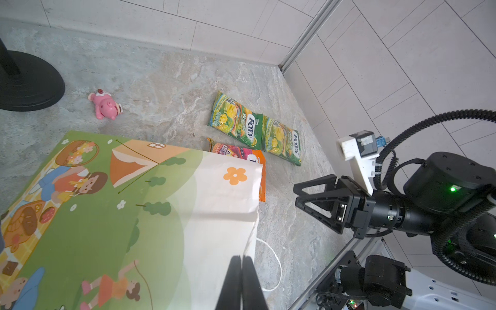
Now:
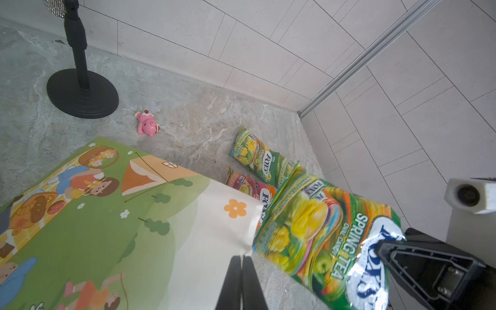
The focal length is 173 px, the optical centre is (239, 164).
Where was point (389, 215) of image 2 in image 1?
moved
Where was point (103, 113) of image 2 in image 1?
[48, 102]
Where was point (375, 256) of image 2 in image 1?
moved
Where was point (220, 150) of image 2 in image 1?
[197, 122]
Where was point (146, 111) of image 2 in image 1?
[100, 91]
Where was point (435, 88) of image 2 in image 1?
[424, 8]
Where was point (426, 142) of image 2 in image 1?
[414, 74]
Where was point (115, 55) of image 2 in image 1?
[47, 27]
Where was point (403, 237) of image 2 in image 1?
moved
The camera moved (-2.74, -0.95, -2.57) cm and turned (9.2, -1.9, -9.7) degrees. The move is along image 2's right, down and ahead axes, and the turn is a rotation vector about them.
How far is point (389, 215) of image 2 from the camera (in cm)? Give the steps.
In image 1: it moved, so can't triangulate
Depth by eye ~ 20.7 cm
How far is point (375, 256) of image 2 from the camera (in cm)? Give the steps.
In image 1: it moved, so can't triangulate
Depth by eye ~ 19.0 cm
